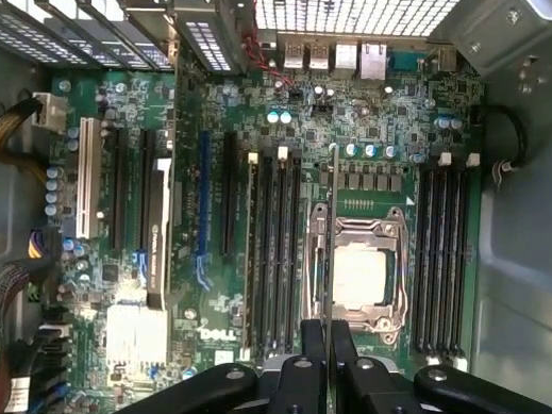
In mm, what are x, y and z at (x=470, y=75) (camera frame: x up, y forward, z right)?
(98, 303, 145)

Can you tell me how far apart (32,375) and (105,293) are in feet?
0.223

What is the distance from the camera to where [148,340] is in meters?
0.309

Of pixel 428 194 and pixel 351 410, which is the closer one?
pixel 351 410

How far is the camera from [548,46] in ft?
0.648

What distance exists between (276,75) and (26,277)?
0.200 m

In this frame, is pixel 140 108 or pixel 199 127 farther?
pixel 140 108

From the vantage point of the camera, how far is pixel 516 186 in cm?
26.4

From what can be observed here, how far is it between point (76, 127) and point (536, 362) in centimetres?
33.7

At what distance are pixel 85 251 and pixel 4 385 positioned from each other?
9.6cm

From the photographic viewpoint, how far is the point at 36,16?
0.221 meters

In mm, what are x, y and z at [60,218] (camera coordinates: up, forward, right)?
(-9, 316, -160)

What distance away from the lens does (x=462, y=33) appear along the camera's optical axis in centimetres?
23.7

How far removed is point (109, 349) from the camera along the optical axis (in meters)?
0.311

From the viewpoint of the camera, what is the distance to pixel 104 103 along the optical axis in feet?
1.025

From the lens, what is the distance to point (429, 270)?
0.306 metres

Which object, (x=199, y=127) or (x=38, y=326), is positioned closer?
(x=199, y=127)

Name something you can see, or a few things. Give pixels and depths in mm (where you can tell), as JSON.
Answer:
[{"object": "ram", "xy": [333, 230]}, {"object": "CPU socket", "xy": [362, 274], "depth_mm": 302}]
